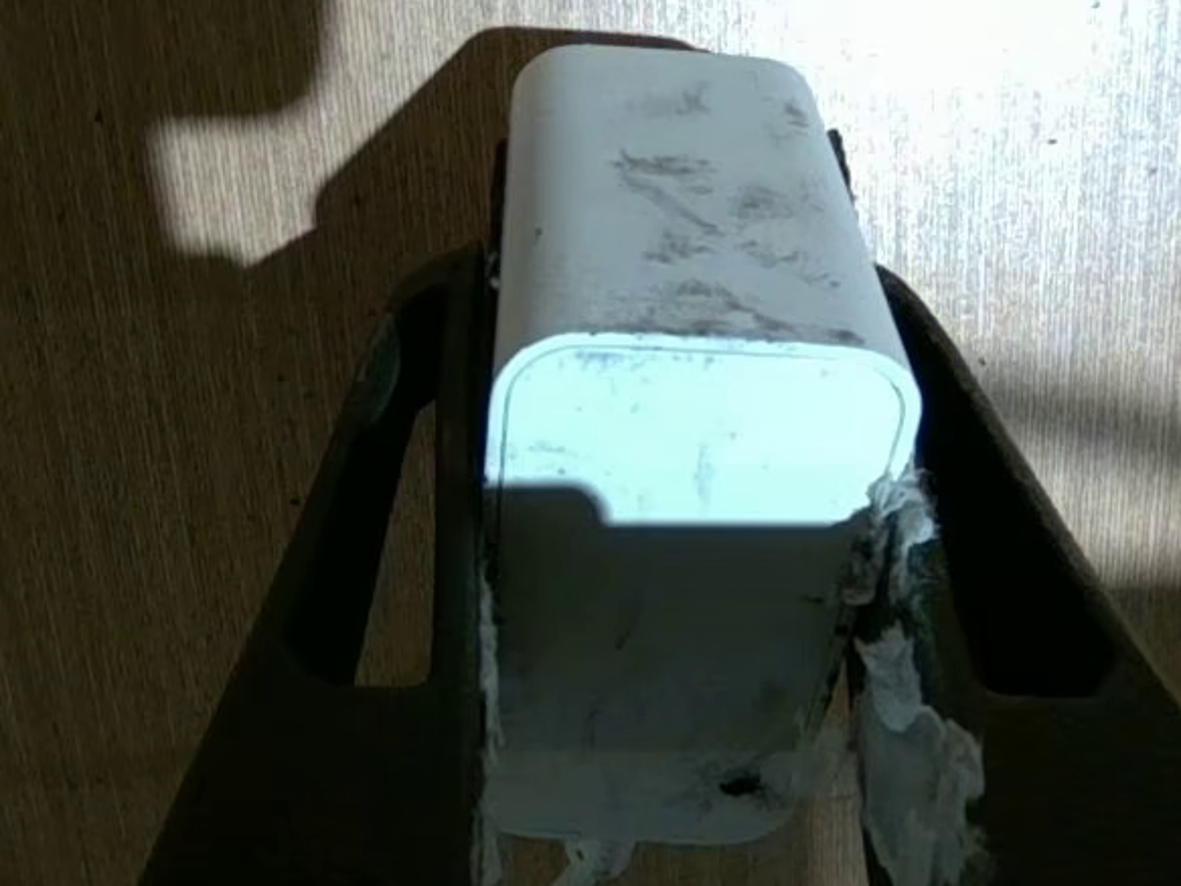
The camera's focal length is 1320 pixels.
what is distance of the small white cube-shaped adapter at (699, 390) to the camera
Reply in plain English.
The z-distance from the camera to the small white cube-shaped adapter at (699, 390) is 3.7 inches.
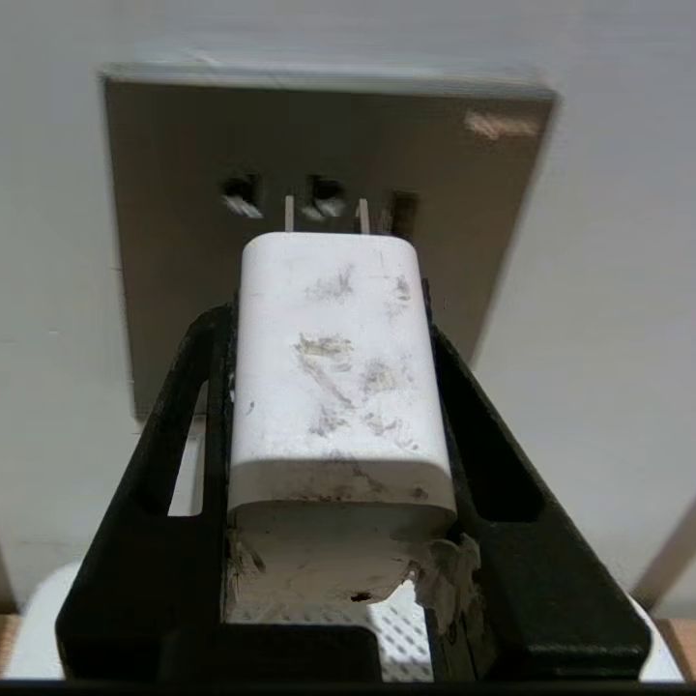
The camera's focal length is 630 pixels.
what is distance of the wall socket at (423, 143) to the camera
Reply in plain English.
The z-distance from the camera to the wall socket at (423, 143) is 5.1 inches.
